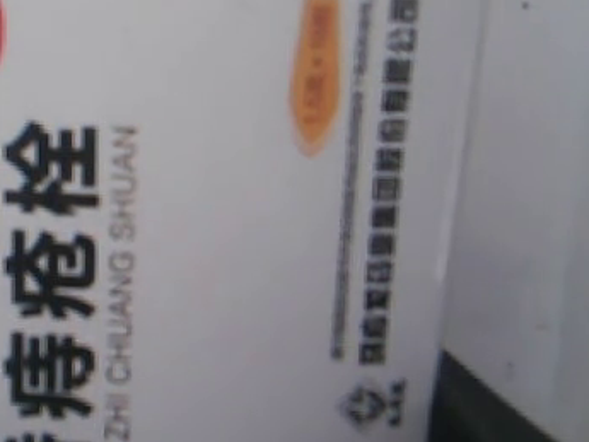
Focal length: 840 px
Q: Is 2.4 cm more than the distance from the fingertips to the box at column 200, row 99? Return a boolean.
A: False
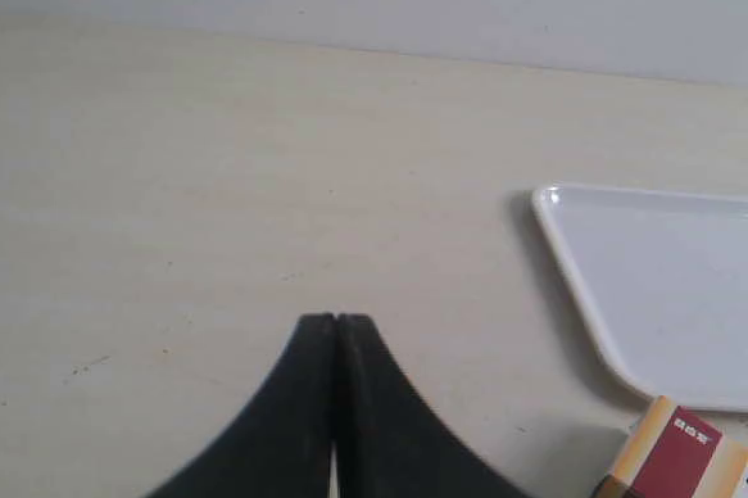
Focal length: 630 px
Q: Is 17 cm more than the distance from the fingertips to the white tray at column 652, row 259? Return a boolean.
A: False
